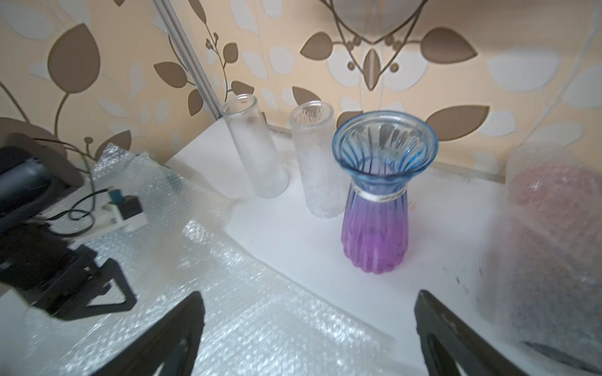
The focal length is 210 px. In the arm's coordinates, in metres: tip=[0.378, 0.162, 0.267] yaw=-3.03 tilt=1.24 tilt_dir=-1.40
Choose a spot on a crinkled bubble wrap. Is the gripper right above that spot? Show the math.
Crinkled bubble wrap: at (274, 331)
Spot straight below the gripper: (338, 371)
Error right in the picture ≈ -0.090 m
Error up in the picture ≈ 0.043 m
Picture right, in the arm's axes = (cos(yaw), sin(yaw)) = (cos(-3.03), sin(-3.03)) = (-0.994, -0.111)
Picture up, in the arm's axes = (-sin(yaw), cos(yaw)) = (0.111, -0.994)
Move = error right × picture right + error up × picture up = -0.090 × (-0.994, -0.111) + 0.043 × (0.111, -0.994) = (0.094, -0.033) m
New position = tip + move = (0.378, 0.162) + (0.094, -0.033) = (0.472, 0.129) m
Distance to move = √(0.094² + (-0.033)²) = 0.100 m
Lined up (within 0.02 m)? 0.100 ≥ 0.02, so no
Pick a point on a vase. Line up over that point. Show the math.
Vase: at (385, 145)
Spot straight below the gripper: (338, 371)
Error right in the picture ≈ 0.085 m
Error up in the picture ≈ 0.172 m
Picture right, in the arm's axes = (cos(yaw), sin(yaw)) = (cos(-3.03), sin(-3.03)) = (-0.994, -0.111)
Picture up, in the arm's axes = (-sin(yaw), cos(yaw)) = (0.111, -0.994)
Move = error right × picture right + error up × picture up = 0.085 × (-0.994, -0.111) + 0.172 × (0.111, -0.994) = (-0.065, -0.180) m
New position = tip + move = (0.378, 0.162) + (-0.065, -0.180) = (0.313, -0.018) m
Distance to move = √((-0.065)² + (-0.180)²) = 0.191 m
Already lined up (within 0.02 m)? 0.191 ≥ 0.02, so no
